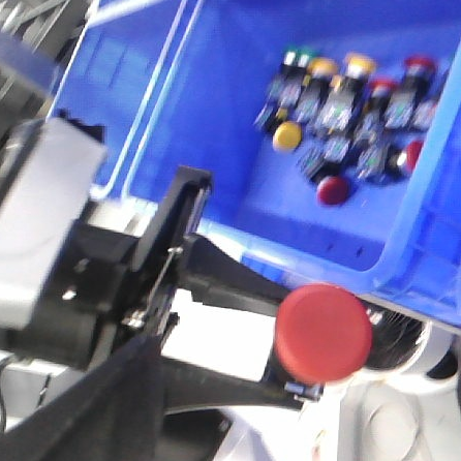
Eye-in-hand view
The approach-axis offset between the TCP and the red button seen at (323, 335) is 6.4 cm.
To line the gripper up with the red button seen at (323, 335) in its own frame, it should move 0.5 cm right and 3.2 cm down.
